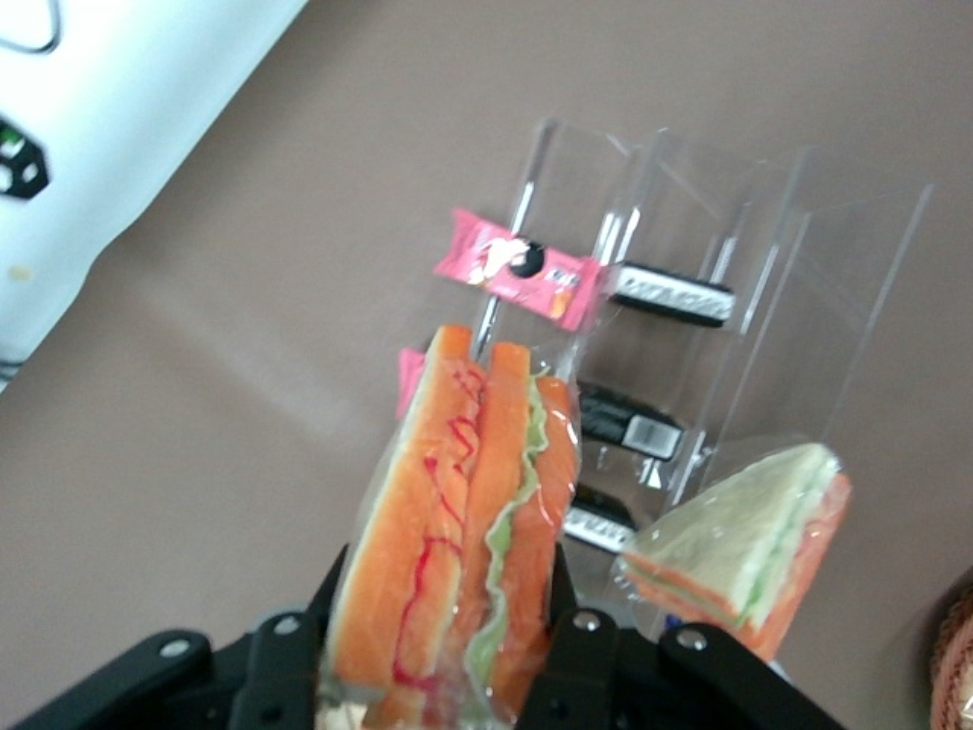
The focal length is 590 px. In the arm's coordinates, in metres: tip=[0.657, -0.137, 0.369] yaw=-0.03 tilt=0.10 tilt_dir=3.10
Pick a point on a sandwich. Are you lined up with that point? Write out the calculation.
Sandwich: at (455, 533)
Where the gripper would land: (456, 566)
Error right in the picture ≈ 0.004 m
Error up in the picture ≈ 0.019 m
Picture right, in the arm's axes = (cos(yaw), sin(yaw)) = (cos(-0.03), sin(-0.03)) = (1.000, -0.030)
Picture up, in the arm's axes = (-sin(yaw), cos(yaw)) = (0.030, 1.000)
Move = error right * picture right + error up * picture up = 0.004 * (1.000, -0.030) + 0.019 * (0.030, 1.000) = (0.005, 0.019) m
Target = tip + move = (0.657, -0.137) + (0.005, 0.019) = (0.662, -0.118) m
Length of the move = sqrt(0.005^2 + 0.019^2) = 0.01965 m
Lined up (within 0.02 m)? 0.01965 < 0.02, so yes
